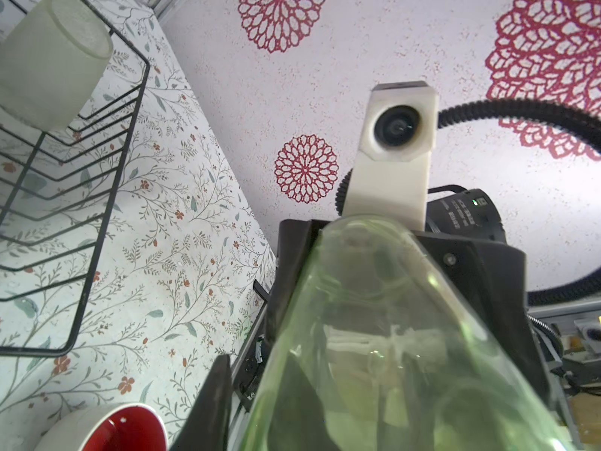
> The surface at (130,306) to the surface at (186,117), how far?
0.42 meters.
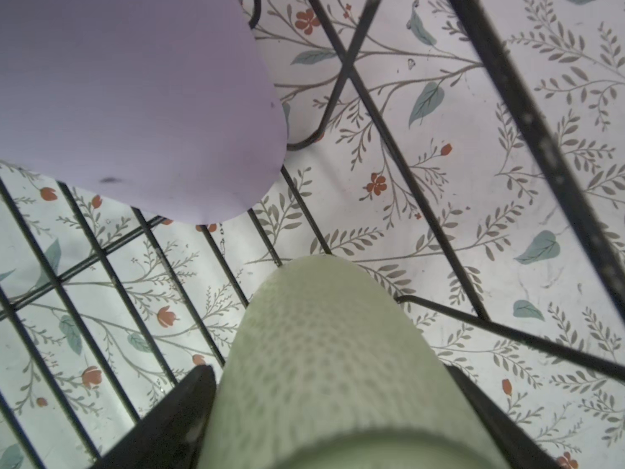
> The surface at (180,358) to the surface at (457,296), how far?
0.18 meters.
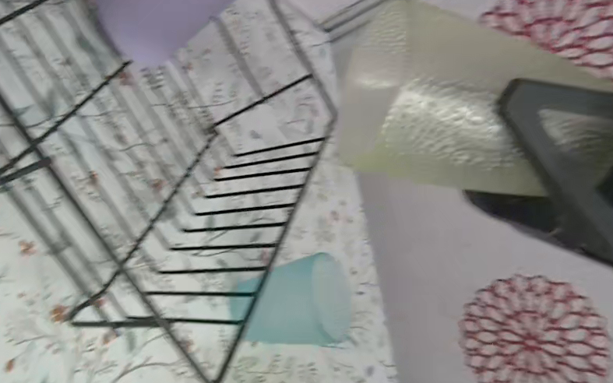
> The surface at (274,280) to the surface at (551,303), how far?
0.46 meters.
